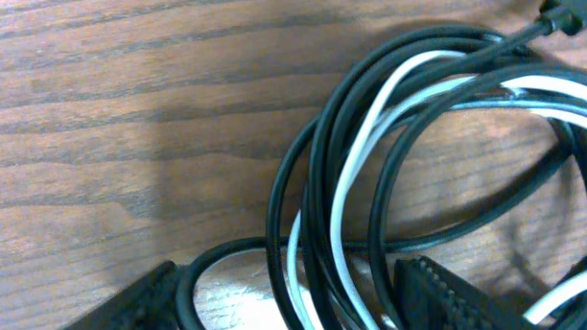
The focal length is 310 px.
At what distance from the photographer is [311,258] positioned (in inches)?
3.62

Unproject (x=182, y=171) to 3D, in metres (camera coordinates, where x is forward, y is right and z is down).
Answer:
(0.111, -0.040, 0.002)

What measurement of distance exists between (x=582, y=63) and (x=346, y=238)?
110 mm

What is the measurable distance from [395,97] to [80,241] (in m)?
0.119

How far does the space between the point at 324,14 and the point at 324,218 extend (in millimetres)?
73

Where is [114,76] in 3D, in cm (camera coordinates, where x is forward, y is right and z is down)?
(11.0, -6.4, -3.2)

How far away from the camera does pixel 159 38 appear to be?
111 mm

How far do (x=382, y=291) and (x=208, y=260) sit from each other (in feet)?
0.183

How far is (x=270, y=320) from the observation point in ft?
0.369

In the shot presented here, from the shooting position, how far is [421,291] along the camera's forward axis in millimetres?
76

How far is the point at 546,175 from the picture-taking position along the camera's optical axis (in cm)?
11.4

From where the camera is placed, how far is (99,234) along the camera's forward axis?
0.110 meters

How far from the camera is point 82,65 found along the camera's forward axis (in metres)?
0.110

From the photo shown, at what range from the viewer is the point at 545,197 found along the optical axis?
116 mm

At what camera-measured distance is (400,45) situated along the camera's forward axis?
0.106 metres

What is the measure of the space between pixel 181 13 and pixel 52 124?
0.061 metres

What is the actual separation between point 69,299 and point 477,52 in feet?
0.539

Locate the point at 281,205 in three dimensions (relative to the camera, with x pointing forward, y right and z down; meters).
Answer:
(0.108, -0.004, 0.014)
